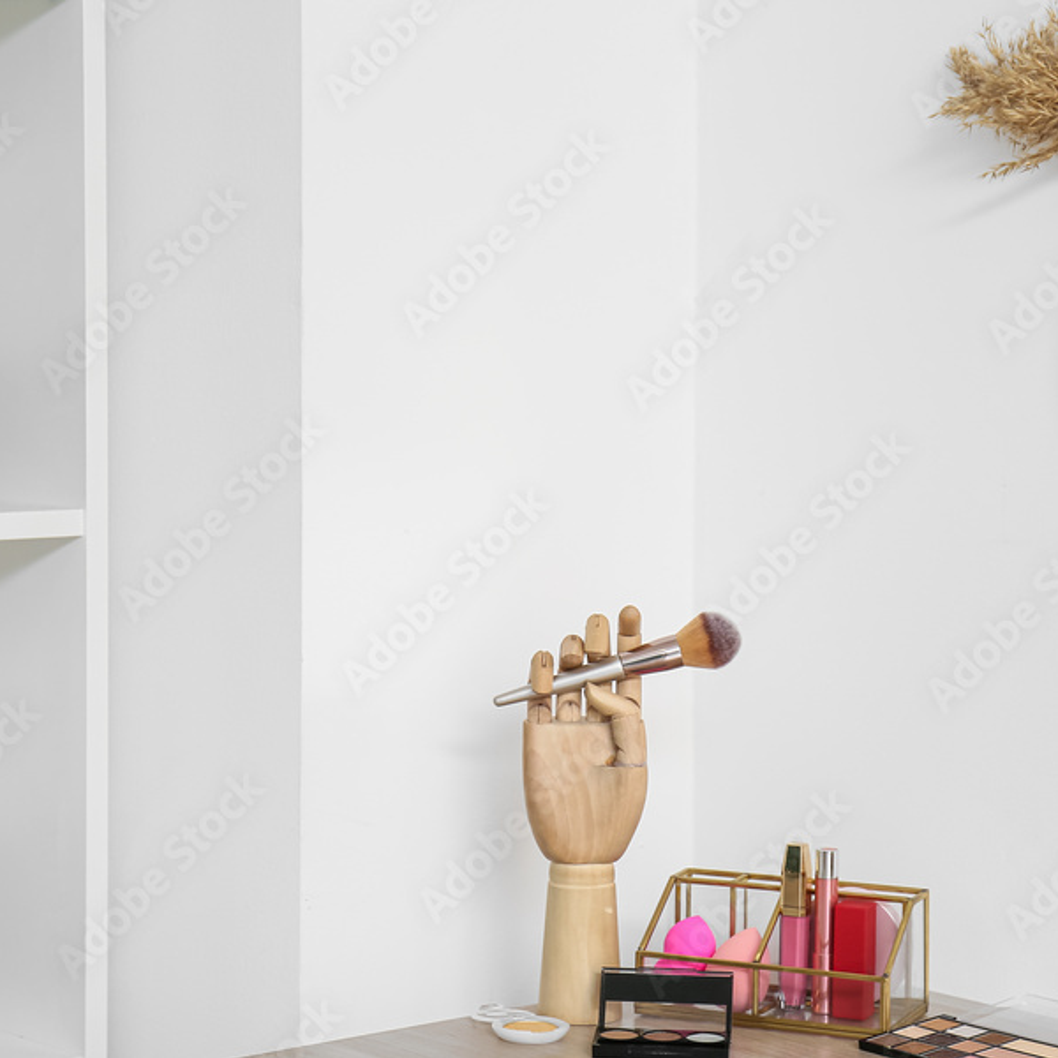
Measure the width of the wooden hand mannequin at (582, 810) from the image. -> approximately 0.08m
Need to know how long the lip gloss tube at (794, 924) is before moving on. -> approximately 0.12m
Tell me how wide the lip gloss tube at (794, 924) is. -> approximately 0.02m
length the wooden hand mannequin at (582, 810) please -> approximately 0.28m
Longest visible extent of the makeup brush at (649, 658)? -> approximately 0.18m
